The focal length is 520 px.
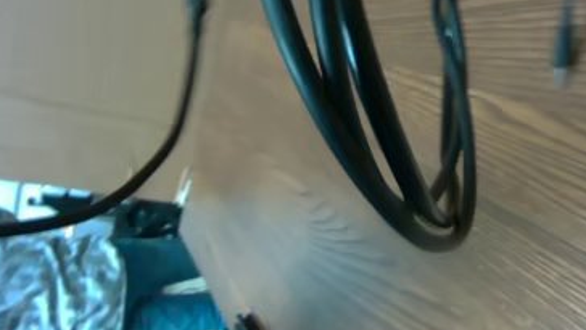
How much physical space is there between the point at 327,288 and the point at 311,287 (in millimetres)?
32

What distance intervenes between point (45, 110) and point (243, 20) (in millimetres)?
374

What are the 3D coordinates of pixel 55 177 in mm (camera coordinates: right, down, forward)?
(-421, 24, 976)

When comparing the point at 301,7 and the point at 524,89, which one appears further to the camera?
the point at 301,7

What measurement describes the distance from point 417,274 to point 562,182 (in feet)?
0.50

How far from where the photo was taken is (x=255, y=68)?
826 millimetres

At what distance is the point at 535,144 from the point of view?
1.116 feet

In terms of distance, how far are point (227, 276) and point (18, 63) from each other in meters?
0.50

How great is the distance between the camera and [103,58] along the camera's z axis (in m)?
0.95

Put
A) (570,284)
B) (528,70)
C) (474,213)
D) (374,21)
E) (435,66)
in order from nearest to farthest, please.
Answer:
(570,284) → (528,70) → (474,213) → (435,66) → (374,21)

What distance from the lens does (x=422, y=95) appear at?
0.45m

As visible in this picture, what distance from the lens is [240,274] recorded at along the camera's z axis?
757 mm

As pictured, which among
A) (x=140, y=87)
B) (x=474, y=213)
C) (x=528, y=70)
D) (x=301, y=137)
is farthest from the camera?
(x=140, y=87)

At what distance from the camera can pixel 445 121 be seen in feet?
1.38

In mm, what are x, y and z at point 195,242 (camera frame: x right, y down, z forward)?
(-173, 140, 961)

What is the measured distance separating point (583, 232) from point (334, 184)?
0.972 ft

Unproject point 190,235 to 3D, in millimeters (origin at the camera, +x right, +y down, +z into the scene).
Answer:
(-188, 133, 995)

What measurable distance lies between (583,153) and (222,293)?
61.5 cm

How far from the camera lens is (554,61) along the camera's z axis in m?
0.34

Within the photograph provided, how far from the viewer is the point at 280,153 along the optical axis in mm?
698

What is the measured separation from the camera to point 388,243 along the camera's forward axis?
0.47m

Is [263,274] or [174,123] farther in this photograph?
[174,123]

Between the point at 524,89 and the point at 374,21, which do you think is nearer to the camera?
the point at 524,89
